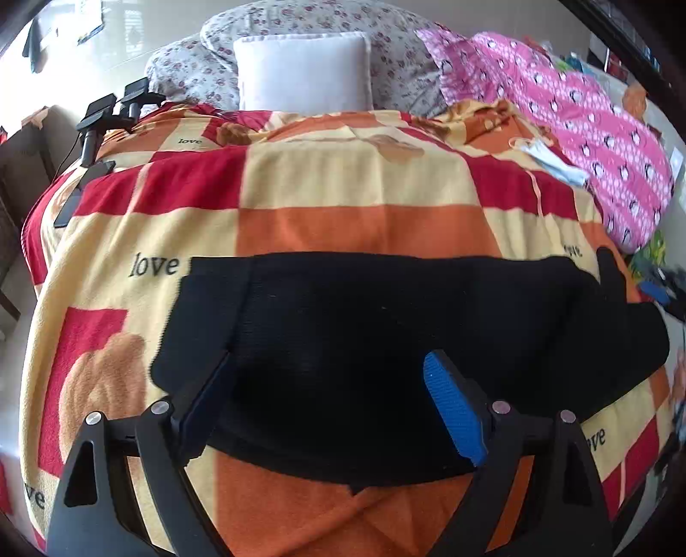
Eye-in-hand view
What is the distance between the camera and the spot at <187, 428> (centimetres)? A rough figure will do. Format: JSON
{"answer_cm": 6}
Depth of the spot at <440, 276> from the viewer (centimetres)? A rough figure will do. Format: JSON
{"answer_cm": 17}
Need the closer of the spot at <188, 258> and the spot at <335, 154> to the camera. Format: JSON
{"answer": "spot at <188, 258>"}
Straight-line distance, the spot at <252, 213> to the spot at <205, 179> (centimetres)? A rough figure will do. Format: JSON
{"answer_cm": 6}
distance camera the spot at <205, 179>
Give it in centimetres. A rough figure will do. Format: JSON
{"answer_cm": 22}
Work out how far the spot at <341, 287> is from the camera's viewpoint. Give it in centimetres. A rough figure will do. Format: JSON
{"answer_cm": 15}
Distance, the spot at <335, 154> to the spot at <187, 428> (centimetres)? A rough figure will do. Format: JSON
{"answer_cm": 25}
